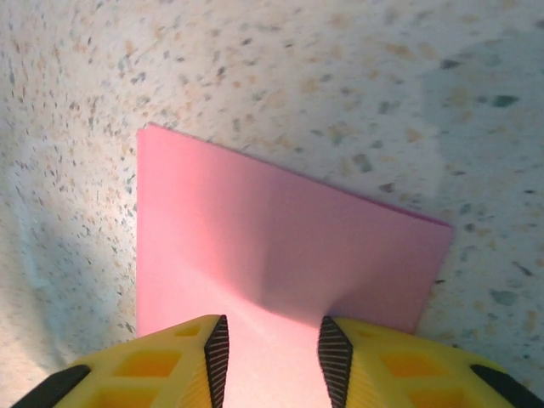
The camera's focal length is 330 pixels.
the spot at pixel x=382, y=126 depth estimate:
72 millimeters
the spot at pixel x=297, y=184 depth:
85 millimeters
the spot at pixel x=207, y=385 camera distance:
75 millimeters
